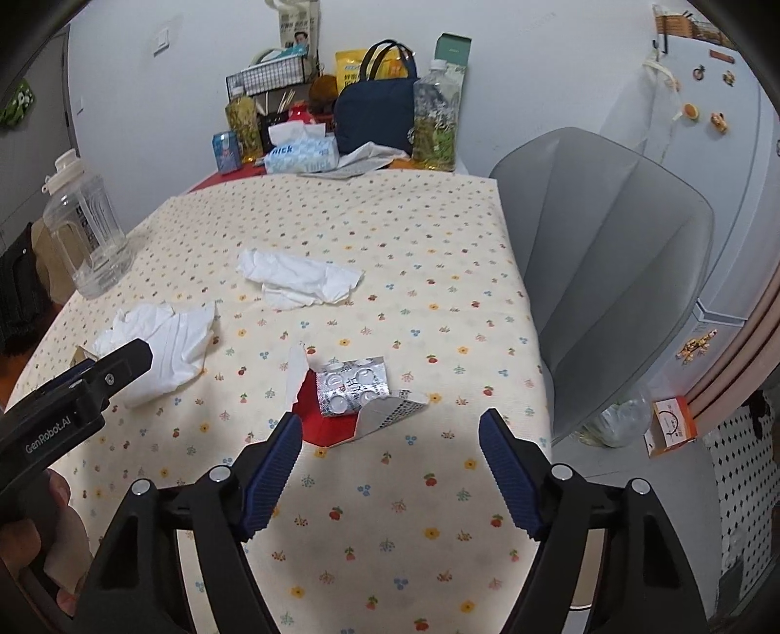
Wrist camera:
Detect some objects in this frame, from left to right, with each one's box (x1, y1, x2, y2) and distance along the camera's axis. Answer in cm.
1. white crumpled tissue: [92, 301, 215, 408], 21.3 cm
2. blue drink can: [213, 131, 242, 174], 52.9 cm
3. clear plastic water bottle: [225, 85, 263, 164], 55.4 cm
4. white crumpled tissue: [236, 249, 363, 310], 23.8 cm
5. tissue pack: [265, 137, 339, 174], 47.0 cm
6. dark blue handbag: [334, 40, 418, 156], 49.2 cm
7. white crumpled tissue: [338, 141, 409, 168], 53.5 cm
8. clear plastic water bottle: [412, 59, 460, 172], 40.2 cm
9. gray chair: [490, 128, 714, 440], 39.7 cm

